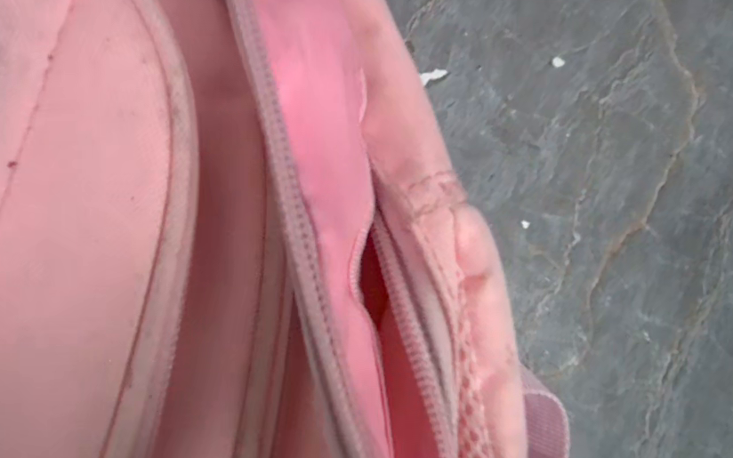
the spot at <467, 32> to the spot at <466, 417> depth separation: 7.7 cm
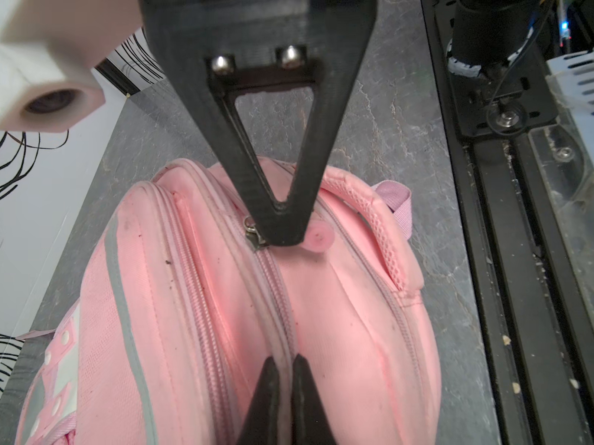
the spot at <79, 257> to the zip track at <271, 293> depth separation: 36.4 cm
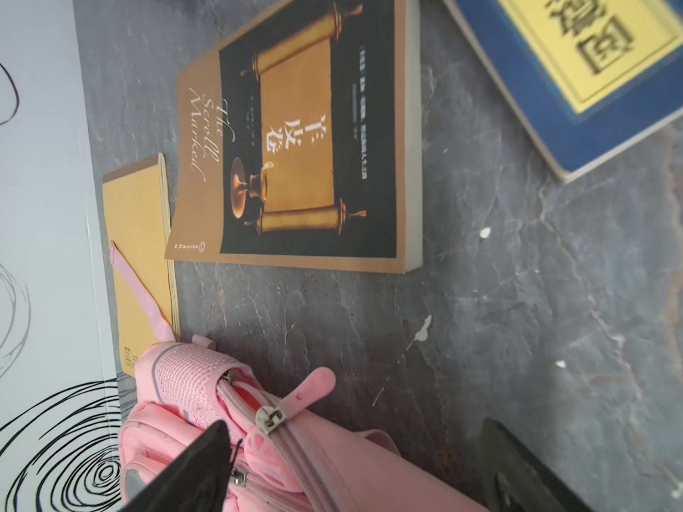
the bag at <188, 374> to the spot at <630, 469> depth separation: 10.0 cm
